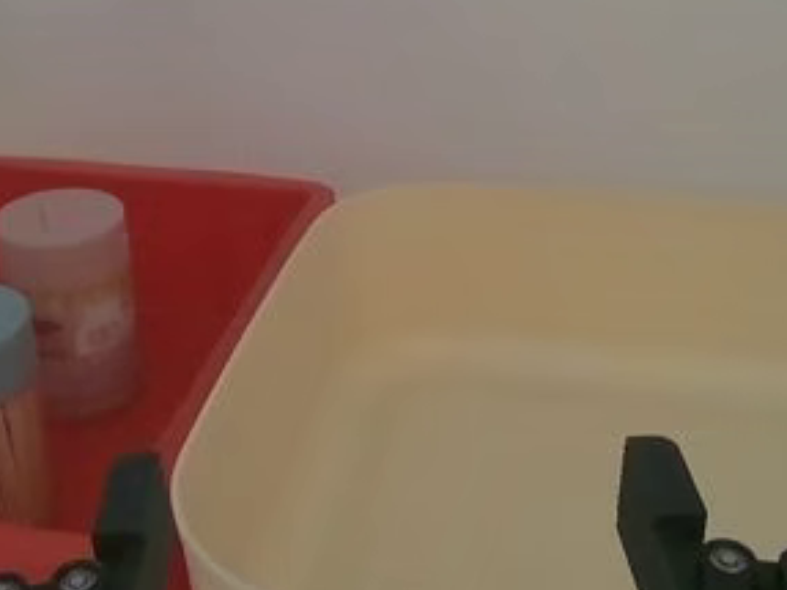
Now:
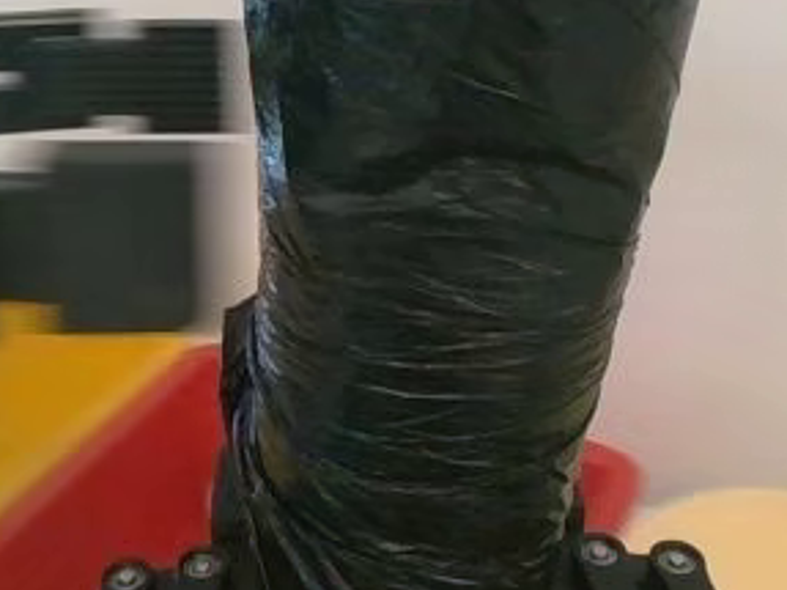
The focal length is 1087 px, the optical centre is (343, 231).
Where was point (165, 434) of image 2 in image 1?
out of view
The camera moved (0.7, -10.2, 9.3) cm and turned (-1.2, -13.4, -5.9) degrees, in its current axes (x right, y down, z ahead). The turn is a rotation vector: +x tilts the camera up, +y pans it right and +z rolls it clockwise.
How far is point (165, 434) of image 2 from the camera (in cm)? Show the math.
Match in image 1: out of view, so can't triangulate
Depth ≈ 40.8 cm
